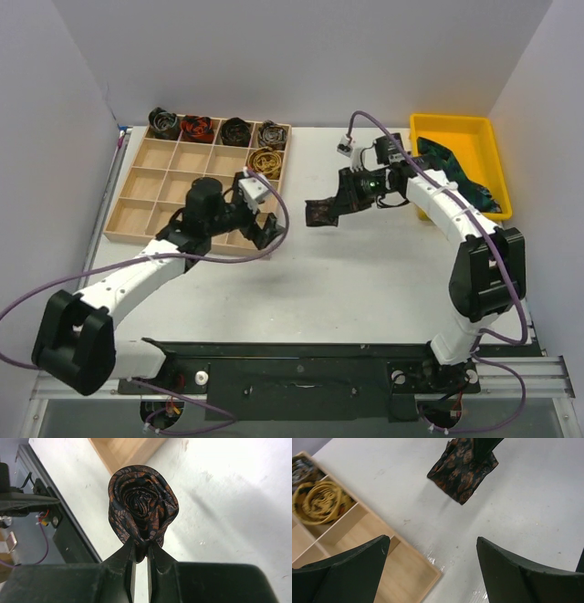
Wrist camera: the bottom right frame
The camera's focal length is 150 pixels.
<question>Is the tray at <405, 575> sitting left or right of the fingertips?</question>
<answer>Left.</answer>
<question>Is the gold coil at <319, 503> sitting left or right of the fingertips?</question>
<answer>Left.</answer>
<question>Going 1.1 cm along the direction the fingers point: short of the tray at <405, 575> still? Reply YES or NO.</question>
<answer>YES.</answer>
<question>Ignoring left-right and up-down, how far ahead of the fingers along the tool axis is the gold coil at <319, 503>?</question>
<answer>14.4 cm.</answer>
